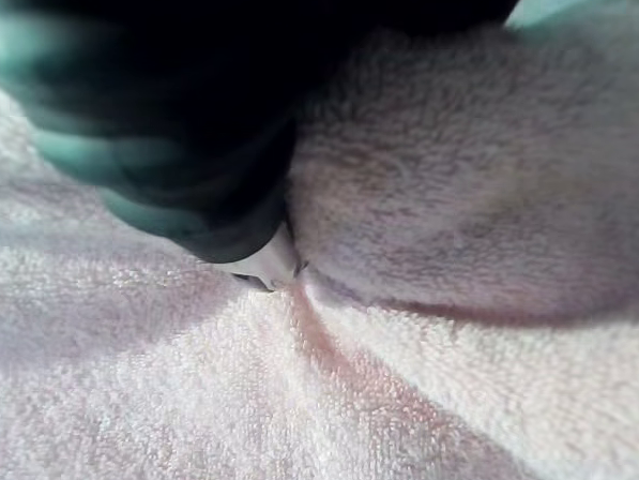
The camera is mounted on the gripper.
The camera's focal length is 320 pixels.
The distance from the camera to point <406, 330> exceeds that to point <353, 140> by 21 mm.
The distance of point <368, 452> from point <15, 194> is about 133 mm.
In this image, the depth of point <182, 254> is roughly 102 mm.
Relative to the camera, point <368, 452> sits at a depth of 92 mm.
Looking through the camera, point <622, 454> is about 93 mm away.
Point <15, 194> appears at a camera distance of 98 mm.
